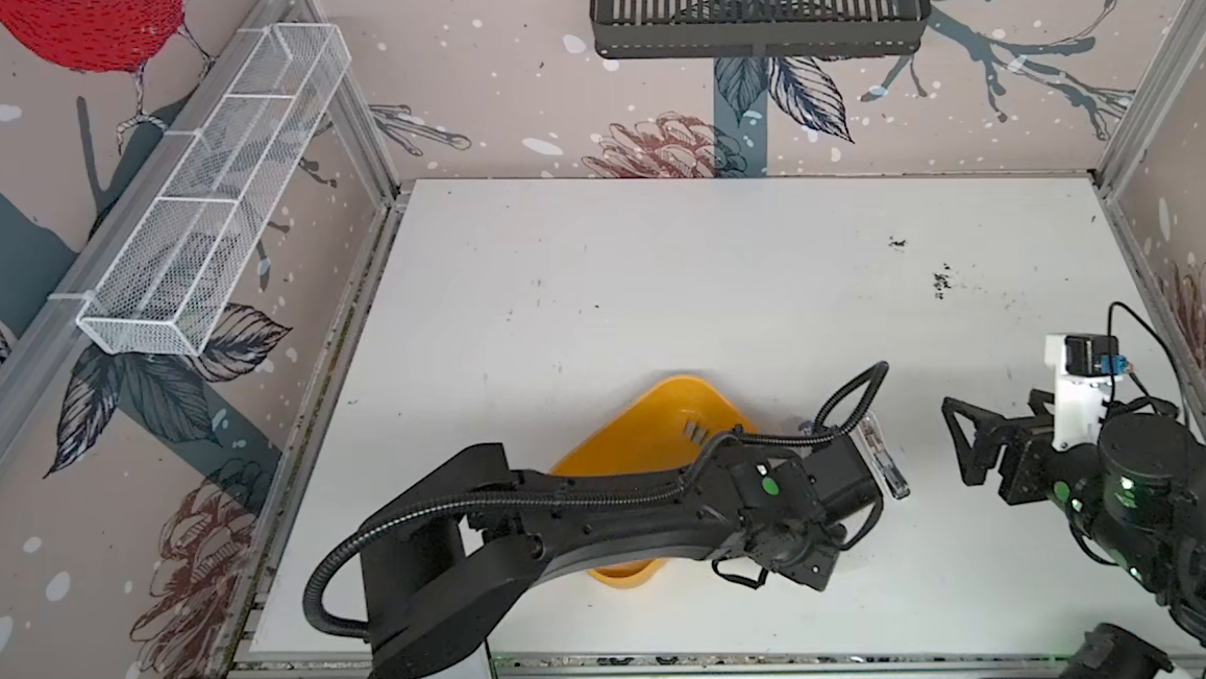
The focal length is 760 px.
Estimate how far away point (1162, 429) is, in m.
0.51
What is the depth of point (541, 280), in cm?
111.8
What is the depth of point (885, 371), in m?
0.69
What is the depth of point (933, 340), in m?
1.08
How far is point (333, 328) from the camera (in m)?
1.12
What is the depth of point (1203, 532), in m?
0.49
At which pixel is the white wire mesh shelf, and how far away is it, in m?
(167, 276), 0.722 m
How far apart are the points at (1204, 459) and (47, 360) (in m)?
0.86
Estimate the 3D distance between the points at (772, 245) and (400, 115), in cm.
61.4
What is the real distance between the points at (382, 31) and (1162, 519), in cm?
106.5
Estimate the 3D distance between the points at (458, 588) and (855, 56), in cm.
90.5
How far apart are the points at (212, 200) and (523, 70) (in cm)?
46.6
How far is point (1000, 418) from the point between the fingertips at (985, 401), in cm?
10.4
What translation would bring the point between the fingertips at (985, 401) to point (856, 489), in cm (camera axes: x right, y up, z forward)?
-13.2, -6.3, -6.1
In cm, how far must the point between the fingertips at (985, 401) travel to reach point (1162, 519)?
21.5
